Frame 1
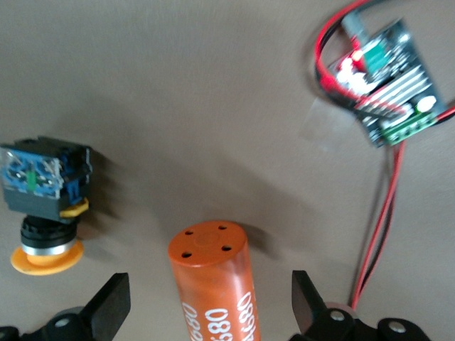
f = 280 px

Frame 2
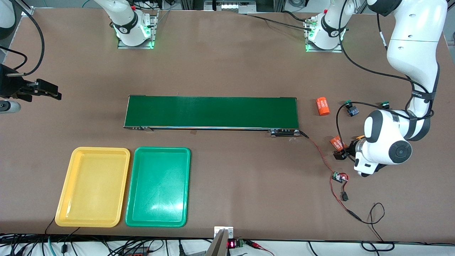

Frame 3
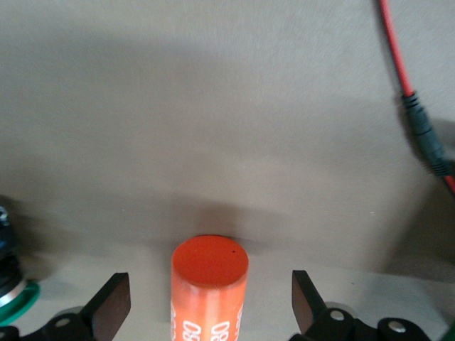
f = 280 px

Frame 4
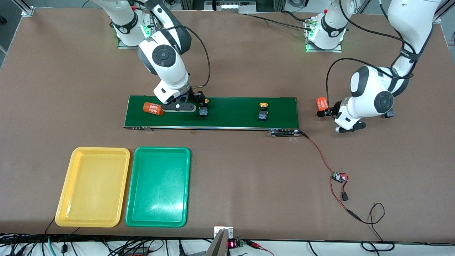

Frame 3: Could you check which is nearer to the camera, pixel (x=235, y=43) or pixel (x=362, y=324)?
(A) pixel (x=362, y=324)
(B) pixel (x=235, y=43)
A
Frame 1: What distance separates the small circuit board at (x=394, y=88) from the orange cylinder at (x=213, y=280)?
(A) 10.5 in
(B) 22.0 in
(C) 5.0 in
C
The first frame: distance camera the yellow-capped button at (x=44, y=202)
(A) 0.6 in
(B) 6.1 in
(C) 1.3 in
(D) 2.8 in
B
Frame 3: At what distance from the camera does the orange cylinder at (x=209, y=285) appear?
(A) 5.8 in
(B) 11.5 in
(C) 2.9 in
A
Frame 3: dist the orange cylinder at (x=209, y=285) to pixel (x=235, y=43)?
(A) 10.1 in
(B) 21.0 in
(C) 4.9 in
C
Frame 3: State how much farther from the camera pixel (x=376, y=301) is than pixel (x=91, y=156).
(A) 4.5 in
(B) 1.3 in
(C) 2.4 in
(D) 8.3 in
C
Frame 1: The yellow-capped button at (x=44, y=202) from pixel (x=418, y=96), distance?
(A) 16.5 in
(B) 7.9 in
B
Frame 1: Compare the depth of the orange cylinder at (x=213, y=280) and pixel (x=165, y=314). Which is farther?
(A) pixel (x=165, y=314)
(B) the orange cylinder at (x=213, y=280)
A
